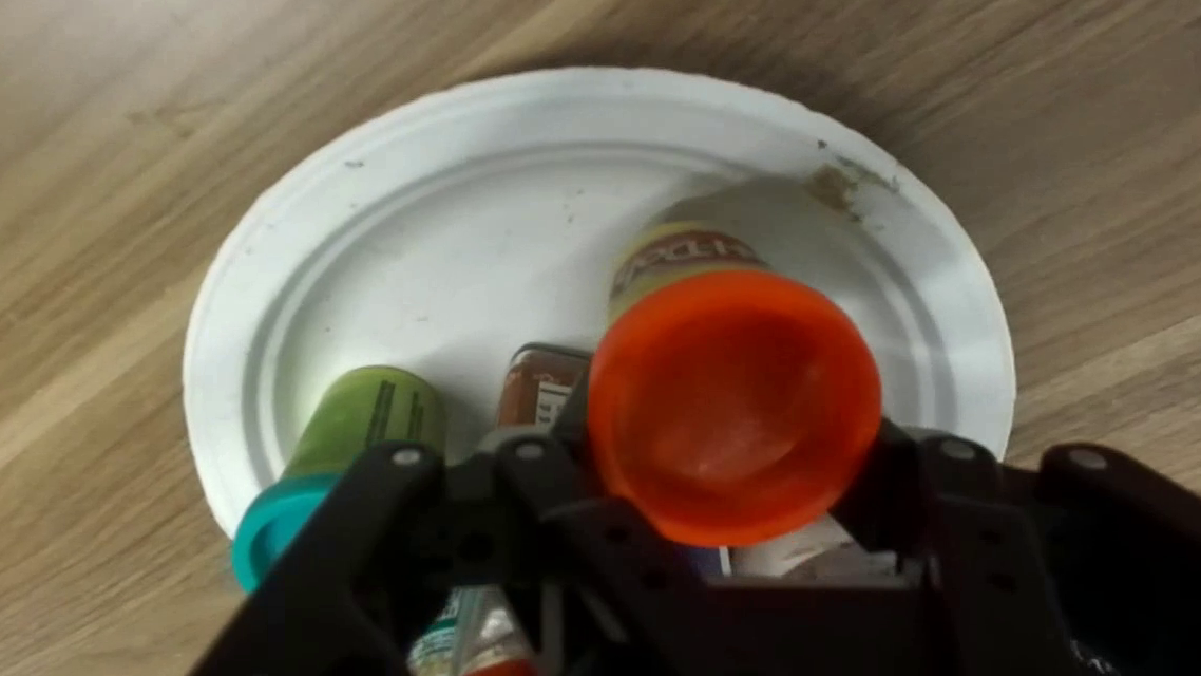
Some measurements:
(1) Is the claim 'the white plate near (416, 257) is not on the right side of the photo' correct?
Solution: yes
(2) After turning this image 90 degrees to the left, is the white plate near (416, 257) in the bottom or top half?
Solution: bottom
